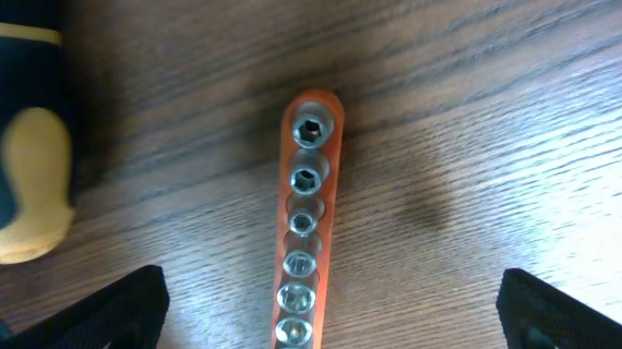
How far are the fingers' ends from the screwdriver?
8.9cm from the fingertips.
